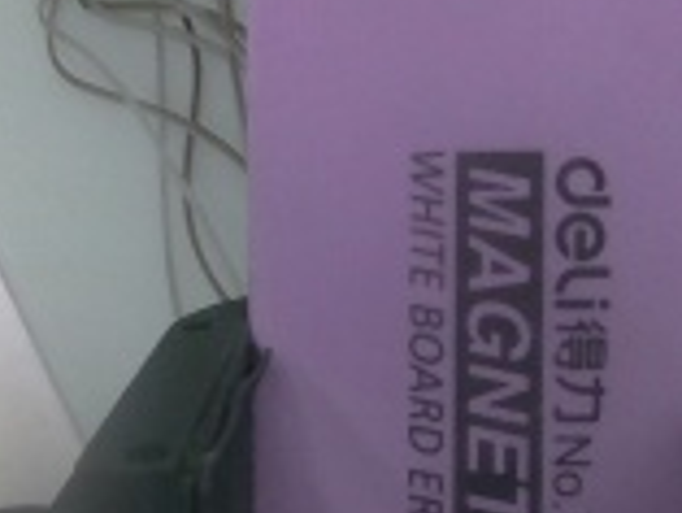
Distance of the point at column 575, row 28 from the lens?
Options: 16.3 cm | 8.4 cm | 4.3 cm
8.4 cm
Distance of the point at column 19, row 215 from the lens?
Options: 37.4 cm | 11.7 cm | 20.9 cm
20.9 cm
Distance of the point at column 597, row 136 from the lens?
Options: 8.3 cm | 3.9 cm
8.3 cm
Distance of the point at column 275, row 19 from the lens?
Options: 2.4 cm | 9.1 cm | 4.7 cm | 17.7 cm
9.1 cm
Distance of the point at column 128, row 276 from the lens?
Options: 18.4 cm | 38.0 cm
18.4 cm
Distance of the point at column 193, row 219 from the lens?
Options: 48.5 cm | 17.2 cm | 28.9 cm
17.2 cm
